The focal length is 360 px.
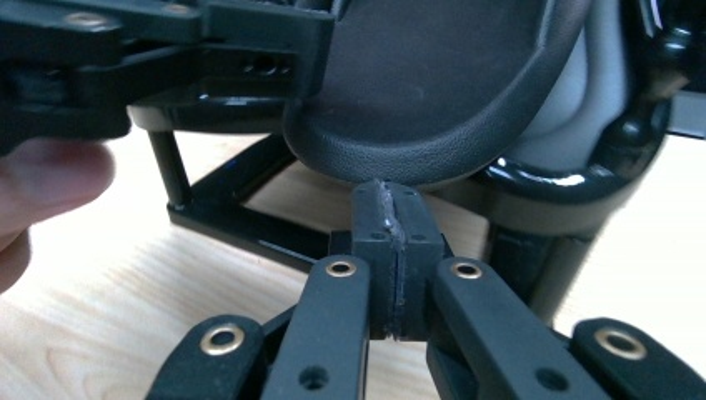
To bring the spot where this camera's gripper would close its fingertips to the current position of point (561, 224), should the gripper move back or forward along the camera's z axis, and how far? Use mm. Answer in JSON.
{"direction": "forward", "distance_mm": 20}

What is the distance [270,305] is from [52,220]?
0.643 feet

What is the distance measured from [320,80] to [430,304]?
72 millimetres

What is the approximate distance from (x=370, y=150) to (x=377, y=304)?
5.6 cm

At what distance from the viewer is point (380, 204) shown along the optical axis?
0.094 meters

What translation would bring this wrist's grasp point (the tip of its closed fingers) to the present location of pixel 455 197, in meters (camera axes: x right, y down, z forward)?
(0.032, -0.007, 0.032)

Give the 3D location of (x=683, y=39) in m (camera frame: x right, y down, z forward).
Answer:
(0.096, -0.047, 0.105)

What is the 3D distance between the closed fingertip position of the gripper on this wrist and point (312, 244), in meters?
0.133

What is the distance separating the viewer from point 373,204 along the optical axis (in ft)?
0.310

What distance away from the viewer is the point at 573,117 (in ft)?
0.457

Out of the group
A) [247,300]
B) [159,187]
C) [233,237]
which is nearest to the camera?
[247,300]

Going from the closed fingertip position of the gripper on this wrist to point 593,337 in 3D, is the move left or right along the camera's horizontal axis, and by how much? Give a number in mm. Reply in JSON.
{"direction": "right", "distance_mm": 29}

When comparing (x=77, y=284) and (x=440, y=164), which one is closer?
(x=440, y=164)

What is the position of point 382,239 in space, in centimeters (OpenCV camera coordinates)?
(0.7, 0.9, 7.9)

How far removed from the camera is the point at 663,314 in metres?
0.214

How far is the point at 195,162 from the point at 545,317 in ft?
1.020

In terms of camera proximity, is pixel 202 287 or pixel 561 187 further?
pixel 202 287

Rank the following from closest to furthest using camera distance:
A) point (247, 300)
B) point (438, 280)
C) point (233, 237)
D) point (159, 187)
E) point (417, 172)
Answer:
point (438, 280)
point (417, 172)
point (247, 300)
point (233, 237)
point (159, 187)

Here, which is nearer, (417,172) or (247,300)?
(417,172)

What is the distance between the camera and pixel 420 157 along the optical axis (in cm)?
11.4

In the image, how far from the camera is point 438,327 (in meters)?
0.075

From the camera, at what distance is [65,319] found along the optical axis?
0.204m

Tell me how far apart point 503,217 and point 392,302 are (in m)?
0.077

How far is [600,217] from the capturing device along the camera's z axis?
5.22 inches

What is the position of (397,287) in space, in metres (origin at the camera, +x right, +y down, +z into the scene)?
(0.010, 0.020, 0.081)

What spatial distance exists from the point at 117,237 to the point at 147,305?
0.249 ft

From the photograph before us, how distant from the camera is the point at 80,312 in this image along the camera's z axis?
0.209 metres
